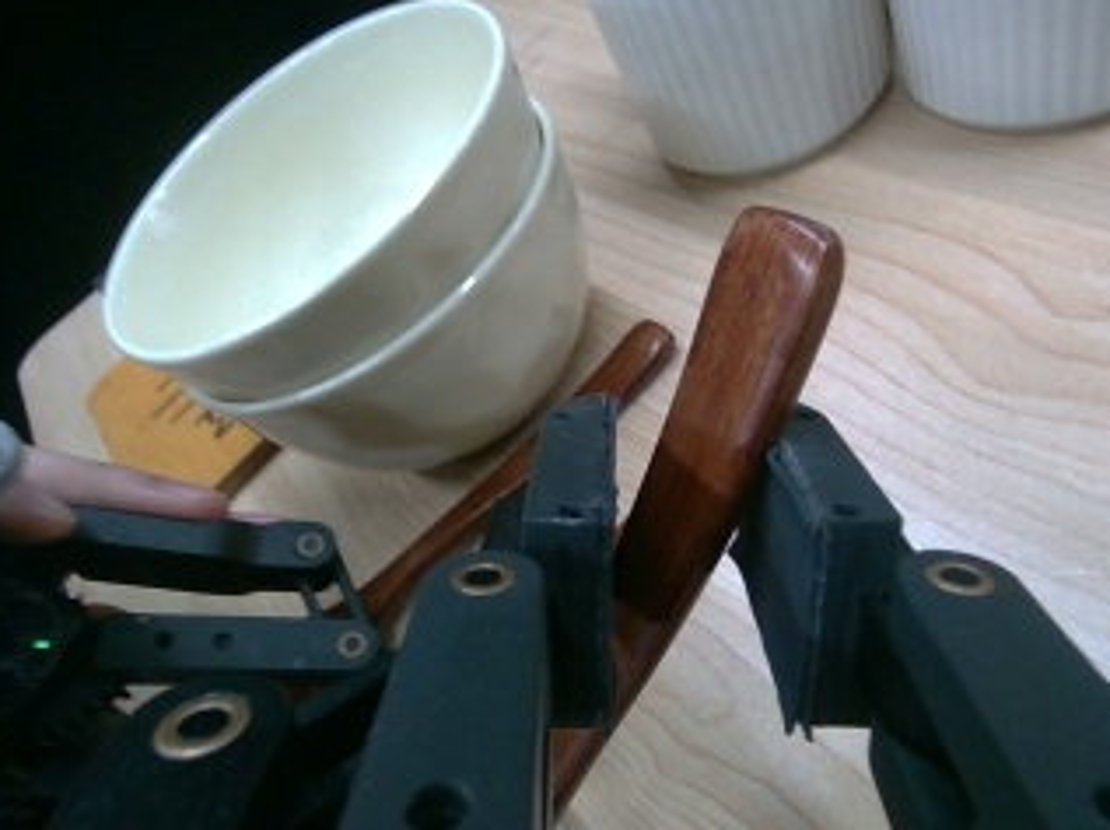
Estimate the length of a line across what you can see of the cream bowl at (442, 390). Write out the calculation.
Real size ≈ 9.4 cm
Edges: (300, 450), (583, 226)
Size in the image = sqrt((583 - 300)^2 + (450 - 226)^2) = 361 px
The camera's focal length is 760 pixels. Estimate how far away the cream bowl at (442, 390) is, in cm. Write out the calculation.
Distance from the camera = focal length * real size / size in the image = 760 * 9.4 / 361 = 19.8 cm
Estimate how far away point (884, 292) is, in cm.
20.1
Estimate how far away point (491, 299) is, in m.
0.17
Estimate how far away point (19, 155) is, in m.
0.51
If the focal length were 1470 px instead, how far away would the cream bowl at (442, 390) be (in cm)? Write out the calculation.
Distance from the camera = focal length * real size / size in the image = 1470 * 9.4 / 361 = 38.3 cm
